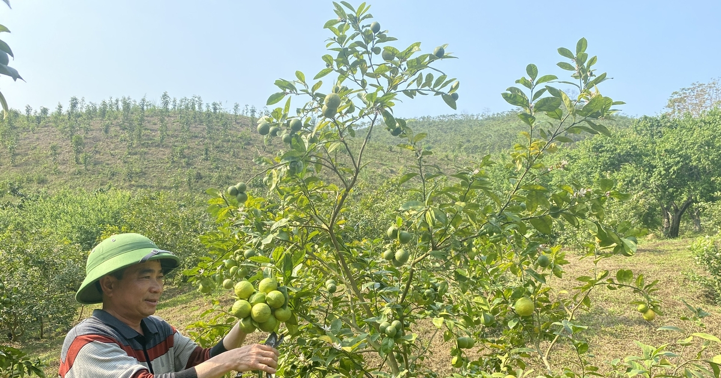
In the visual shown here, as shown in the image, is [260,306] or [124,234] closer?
[260,306]

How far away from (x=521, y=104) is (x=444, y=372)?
3.41 metres

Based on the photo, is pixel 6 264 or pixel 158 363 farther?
pixel 6 264

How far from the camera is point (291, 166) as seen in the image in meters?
1.27

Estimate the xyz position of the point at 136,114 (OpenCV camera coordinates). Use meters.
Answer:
(-23.90, -7.99, 42.44)

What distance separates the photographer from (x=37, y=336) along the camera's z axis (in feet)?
21.6

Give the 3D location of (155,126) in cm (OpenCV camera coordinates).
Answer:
(-2059, -624, 3988)

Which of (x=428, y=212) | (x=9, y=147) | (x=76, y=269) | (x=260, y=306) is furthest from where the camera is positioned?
(x=9, y=147)

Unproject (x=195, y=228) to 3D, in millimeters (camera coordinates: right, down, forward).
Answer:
(-4731, 1129, 11398)

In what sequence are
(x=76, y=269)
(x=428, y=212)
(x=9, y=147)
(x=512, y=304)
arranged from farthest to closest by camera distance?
(x=9, y=147) > (x=76, y=269) > (x=512, y=304) > (x=428, y=212)

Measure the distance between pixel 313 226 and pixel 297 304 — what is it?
13.1 inches

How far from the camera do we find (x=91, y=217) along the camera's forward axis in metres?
16.6

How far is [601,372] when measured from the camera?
375 centimetres

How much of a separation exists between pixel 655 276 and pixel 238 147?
113 feet

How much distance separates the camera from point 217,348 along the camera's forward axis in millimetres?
1542

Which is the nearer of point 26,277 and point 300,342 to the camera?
point 300,342

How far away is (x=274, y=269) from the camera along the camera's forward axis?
3.98 feet

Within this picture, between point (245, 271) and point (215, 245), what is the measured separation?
1.14 ft

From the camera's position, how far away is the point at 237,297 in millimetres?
1182

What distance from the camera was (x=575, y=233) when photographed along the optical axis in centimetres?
1181

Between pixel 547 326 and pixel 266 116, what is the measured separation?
136cm

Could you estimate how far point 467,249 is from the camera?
1514 millimetres

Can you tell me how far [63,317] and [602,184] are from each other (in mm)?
8299
